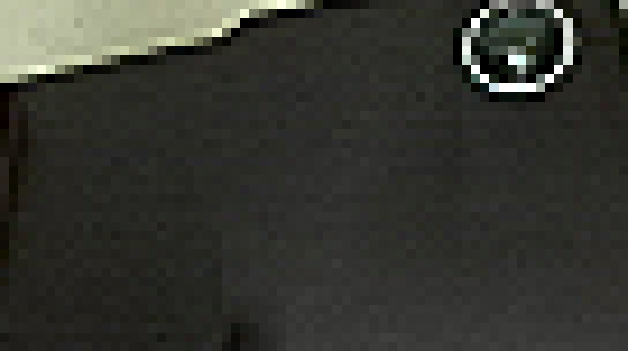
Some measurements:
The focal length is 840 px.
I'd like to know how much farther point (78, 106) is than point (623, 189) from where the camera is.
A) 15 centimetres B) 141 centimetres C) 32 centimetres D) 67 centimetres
A
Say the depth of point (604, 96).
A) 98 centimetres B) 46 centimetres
B
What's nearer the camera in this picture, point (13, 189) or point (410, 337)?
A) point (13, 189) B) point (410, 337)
B
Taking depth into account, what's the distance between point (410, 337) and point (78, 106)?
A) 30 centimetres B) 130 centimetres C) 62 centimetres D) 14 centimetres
A
